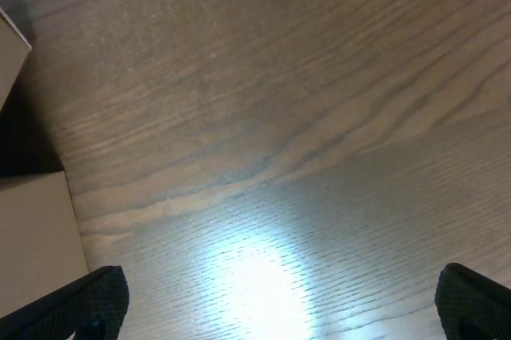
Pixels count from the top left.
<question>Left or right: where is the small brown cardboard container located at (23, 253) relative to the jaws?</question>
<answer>Left.</answer>
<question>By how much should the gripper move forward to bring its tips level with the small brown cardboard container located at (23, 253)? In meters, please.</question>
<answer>0.115 m.</answer>
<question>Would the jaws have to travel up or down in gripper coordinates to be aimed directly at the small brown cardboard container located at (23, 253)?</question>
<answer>Down.</answer>
